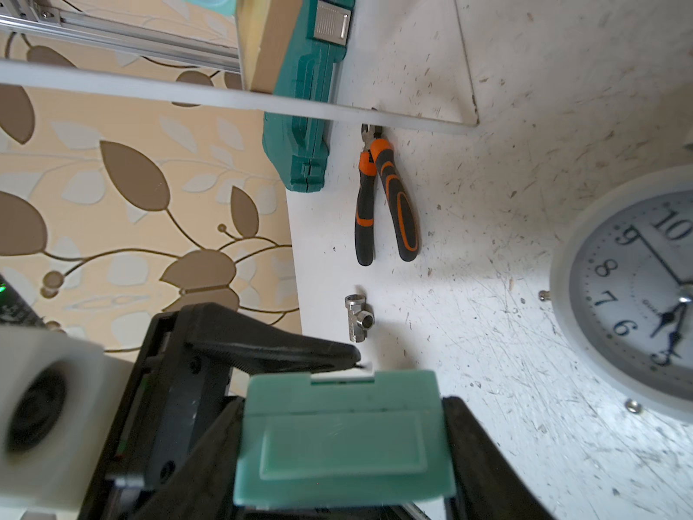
**Pixel x=470, y=367 — depth? Tell me briefly.**
Somewhere near 23 cm.

**Pixel x=681, y=407 — depth? Tell me briefly.**
Somewhere near 11 cm.

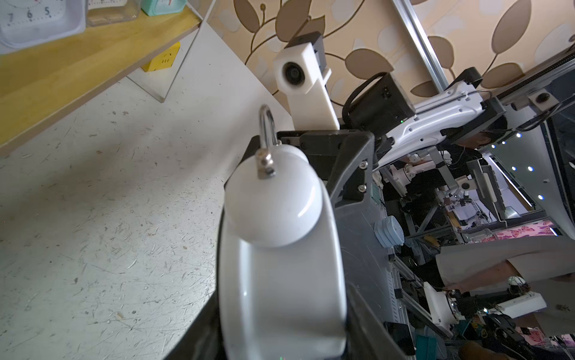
**Pixel x=173, y=229 — depth? Tell me briefly.**
Somewhere near 29 cm.

**Pixel x=228, y=184 — depth? Tell me briefly.**
Somewhere near 8 cm.

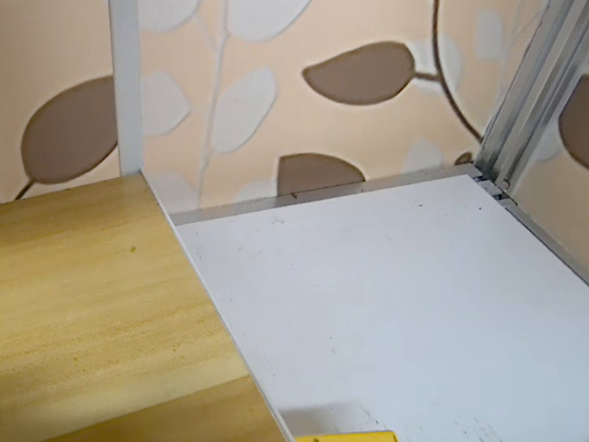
**Pixel x=560, y=312 — depth? Tell me briefly.**
Somewhere near 49 cm.

**Pixel x=565, y=117 — depth? Tell me briefly.**
Somewhere near 61 cm.

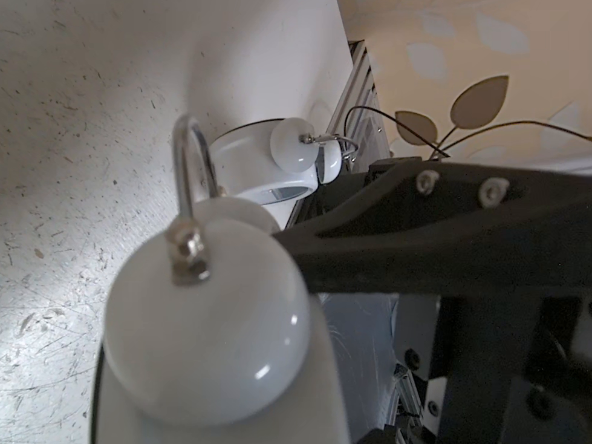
**Pixel x=250, y=37 — depth? Tell me briefly.**
Somewhere near 41 cm.

**Pixel x=87, y=374 — depth? Tell me briefly.**
Somewhere near 23 cm.

